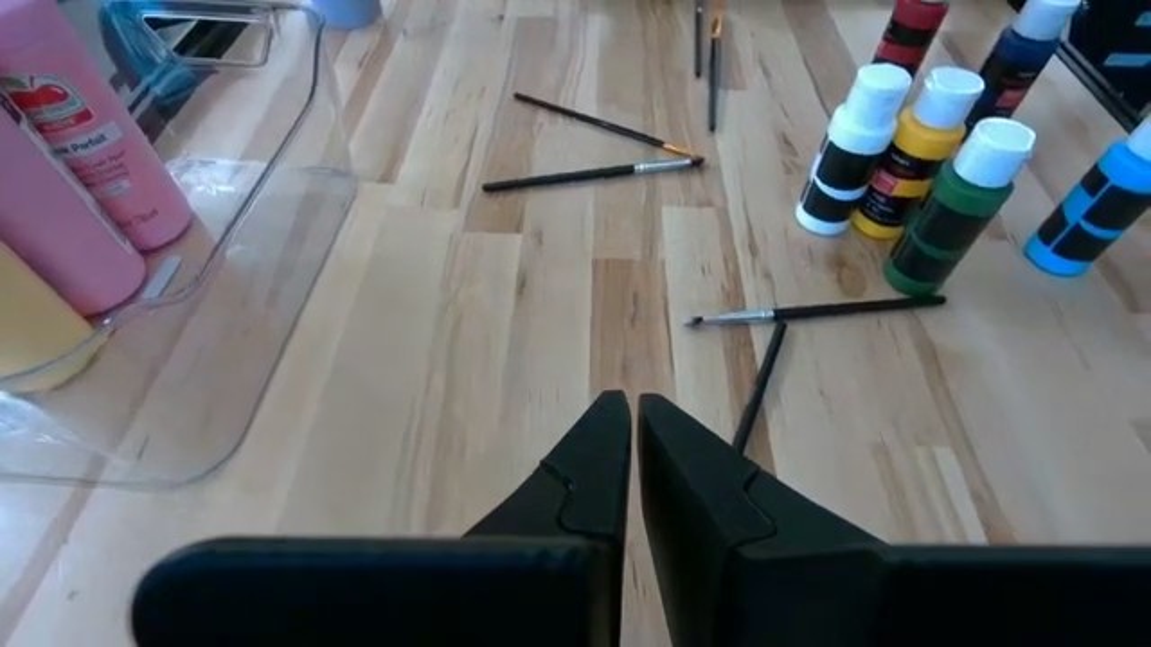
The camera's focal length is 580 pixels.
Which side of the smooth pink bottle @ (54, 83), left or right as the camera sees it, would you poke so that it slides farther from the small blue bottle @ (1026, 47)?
Right.
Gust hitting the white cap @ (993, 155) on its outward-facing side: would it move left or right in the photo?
Left.
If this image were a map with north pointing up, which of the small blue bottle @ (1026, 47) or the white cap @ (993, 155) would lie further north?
The small blue bottle.
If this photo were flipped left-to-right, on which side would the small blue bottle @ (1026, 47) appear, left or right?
Left.
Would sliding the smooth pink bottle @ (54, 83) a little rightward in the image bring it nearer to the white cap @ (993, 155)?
Yes.
